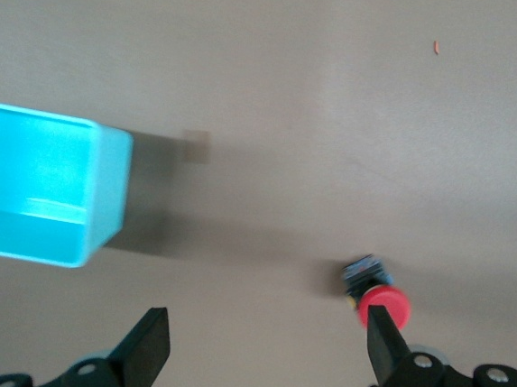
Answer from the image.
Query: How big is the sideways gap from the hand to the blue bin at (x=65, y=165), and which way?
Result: left by 19.5 centimeters
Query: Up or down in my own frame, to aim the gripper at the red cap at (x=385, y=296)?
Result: down
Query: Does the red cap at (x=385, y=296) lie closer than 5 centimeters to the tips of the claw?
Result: no
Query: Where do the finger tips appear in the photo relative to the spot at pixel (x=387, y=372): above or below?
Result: above
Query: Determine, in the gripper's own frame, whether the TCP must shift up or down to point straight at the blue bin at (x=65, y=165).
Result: up
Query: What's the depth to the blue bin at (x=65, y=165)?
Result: 31.4 centimeters
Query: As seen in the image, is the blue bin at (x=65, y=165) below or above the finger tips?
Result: above
